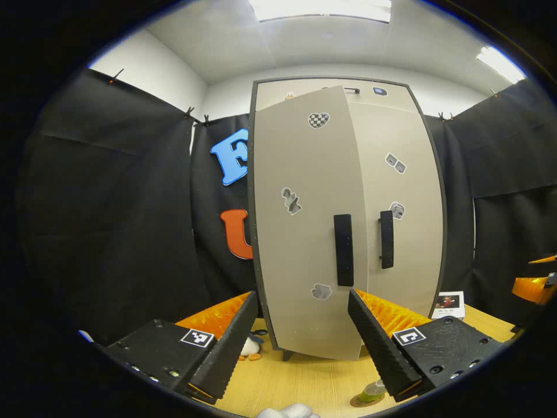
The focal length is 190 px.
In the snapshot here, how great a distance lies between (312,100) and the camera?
0.34 m

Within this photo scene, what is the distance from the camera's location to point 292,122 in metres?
0.36

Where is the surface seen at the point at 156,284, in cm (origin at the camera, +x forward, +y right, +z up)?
(63.5, -56.1, -37.0)

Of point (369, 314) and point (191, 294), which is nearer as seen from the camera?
point (369, 314)

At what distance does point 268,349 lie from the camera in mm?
516

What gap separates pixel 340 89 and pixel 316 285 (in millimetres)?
460

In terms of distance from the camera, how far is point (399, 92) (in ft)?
1.25

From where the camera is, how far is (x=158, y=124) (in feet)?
2.31

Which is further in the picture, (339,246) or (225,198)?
(225,198)

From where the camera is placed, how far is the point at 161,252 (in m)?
0.71

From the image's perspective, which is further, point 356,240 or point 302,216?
point 302,216

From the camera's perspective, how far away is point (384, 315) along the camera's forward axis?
3.30 inches

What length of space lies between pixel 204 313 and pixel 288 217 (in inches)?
11.18

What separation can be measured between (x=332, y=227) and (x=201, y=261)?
889mm

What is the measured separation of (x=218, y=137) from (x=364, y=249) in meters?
1.09

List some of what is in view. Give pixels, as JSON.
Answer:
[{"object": "coaster", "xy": [357, 403]}]

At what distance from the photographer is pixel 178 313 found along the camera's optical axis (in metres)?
0.68

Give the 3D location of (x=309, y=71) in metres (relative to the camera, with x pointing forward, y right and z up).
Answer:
(1.379, 0.249, 1.605)
